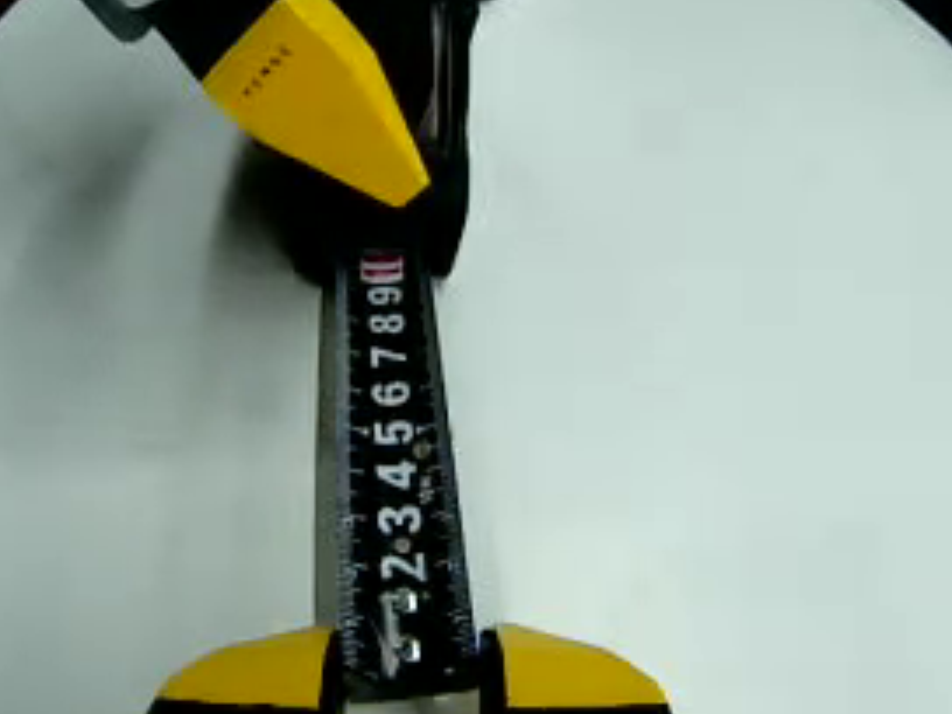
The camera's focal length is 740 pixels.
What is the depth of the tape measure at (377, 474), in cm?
13.3
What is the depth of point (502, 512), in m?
0.153
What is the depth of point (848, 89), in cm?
29.2
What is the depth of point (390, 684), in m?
0.104
